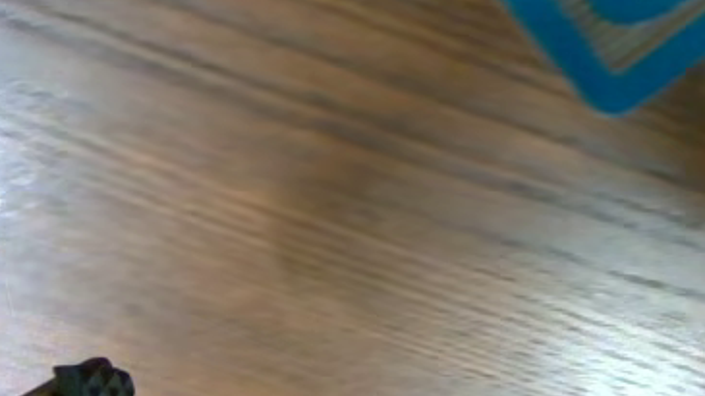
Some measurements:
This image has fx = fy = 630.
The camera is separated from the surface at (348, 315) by 12.2 centimetres.
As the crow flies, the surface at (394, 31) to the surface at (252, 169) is 3.4 centimetres.
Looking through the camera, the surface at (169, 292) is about 12.5 centimetres away.
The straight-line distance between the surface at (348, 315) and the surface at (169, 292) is 3.4 centimetres.
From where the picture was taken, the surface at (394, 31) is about 9.4 centimetres away.
